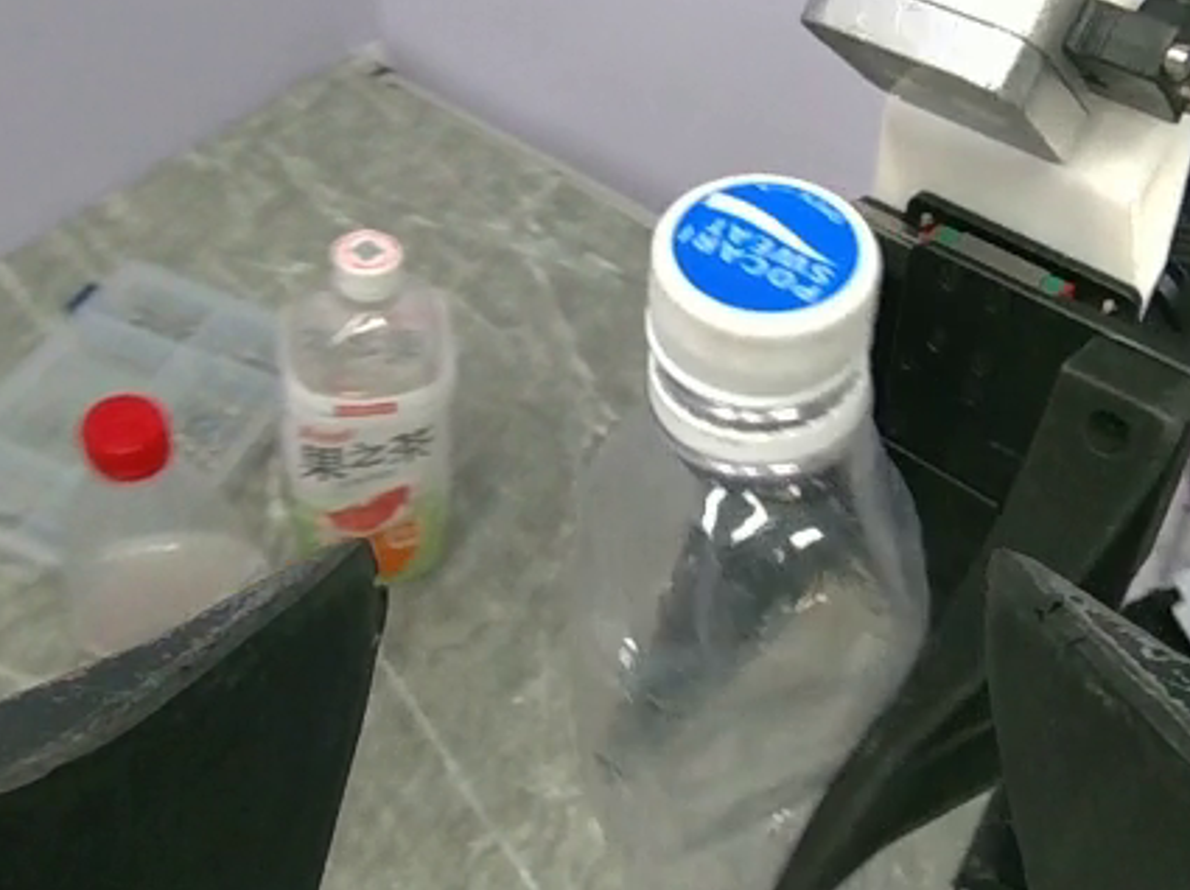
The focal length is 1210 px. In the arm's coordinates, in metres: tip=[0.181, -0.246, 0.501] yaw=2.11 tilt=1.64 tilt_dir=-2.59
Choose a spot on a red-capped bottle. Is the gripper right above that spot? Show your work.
Red-capped bottle: at (127, 524)
Where the gripper would land: below the picture
Error right in the picture ≈ -0.179 m
Error up in the picture ≈ 0.212 m
Picture right, in the arm's axes = (cos(yaw), sin(yaw)) = (cos(2.11), sin(2.11)) = (-0.513, 0.858)
Picture up, in the arm's axes = (-sin(yaw), cos(yaw)) = (-0.858, -0.513)
Move = error right * picture right + error up * picture up = -0.179 * (-0.513, 0.858) + 0.212 * (-0.858, -0.513) = (-0.090, -0.262) m
Goal = tip + move = (0.181, -0.246) + (-0.090, -0.262) = (0.091, -0.508) m
Distance to move = sqrt((-0.090)^2 + (-0.262)^2) = 0.277 m
Lined up (within 0.02 m)? 0.277 >= 0.02, so no
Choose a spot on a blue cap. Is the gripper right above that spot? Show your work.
Blue cap: at (765, 275)
Where the gripper would land: below the picture
Error right in the picture ≈ 0.005 m
Error up in the picture ≈ 0.031 m
Picture right, in the arm's axes = (cos(yaw), sin(yaw)) = (cos(2.11), sin(2.11)) = (-0.513, 0.858)
Picture up, in the arm's axes = (-sin(yaw), cos(yaw)) = (-0.858, -0.513)
Move = error right * picture right + error up * picture up = 0.005 * (-0.513, 0.858) + 0.031 * (-0.858, -0.513) = (-0.029, -0.012) m
Goal = tip + move = (0.181, -0.246) + (-0.029, -0.012) = (0.152, -0.258) m
Distance to move = sqrt((-0.029)^2 + (-0.012)^2) = 0.031 m
Lined up (within 0.02 m)? 0.031 >= 0.02, so no
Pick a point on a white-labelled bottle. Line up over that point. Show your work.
White-labelled bottle: at (365, 407)
Where the gripper would land: below the picture
Error right in the picture ≈ -0.105 m
Error up in the picture ≈ 0.302 m
Picture right, in the arm's axes = (cos(yaw), sin(yaw)) = (cos(2.11), sin(2.11)) = (-0.513, 0.858)
Picture up, in the arm's axes = (-sin(yaw), cos(yaw)) = (-0.858, -0.513)
Move = error right * picture right + error up * picture up = -0.105 * (-0.513, 0.858) + 0.302 * (-0.858, -0.513) = (-0.205, -0.245) m
Goal = tip + move = (0.181, -0.246) + (-0.205, -0.245) = (-0.024, -0.491) m
Distance to move = sqrt((-0.205)^2 + (-0.245)^2) = 0.319 m
Already lined up (within 0.02 m)? 0.319 >= 0.02, so no
